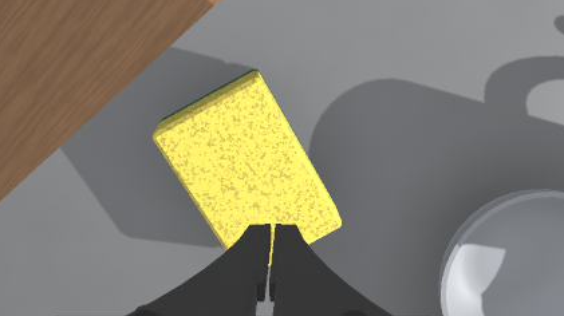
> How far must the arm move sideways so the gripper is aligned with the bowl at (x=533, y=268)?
right 14.1 centimeters
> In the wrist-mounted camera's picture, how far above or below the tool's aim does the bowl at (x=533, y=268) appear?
down 12.8 centimeters
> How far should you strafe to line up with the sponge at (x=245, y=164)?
left 2.2 centimeters
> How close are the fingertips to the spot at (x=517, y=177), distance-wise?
21.1 centimeters
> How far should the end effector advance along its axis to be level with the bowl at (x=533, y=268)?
14.0 centimeters
